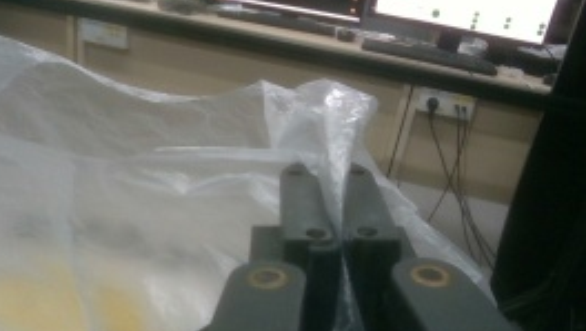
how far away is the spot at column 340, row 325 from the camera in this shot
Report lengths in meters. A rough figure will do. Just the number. 0.08
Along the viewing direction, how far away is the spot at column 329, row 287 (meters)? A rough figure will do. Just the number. 0.08
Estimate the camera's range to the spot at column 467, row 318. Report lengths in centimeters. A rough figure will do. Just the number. 6
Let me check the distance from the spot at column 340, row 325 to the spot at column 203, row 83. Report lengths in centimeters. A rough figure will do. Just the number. 171
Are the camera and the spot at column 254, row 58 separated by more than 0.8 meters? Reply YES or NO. YES
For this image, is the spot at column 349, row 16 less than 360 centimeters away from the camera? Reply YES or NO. YES
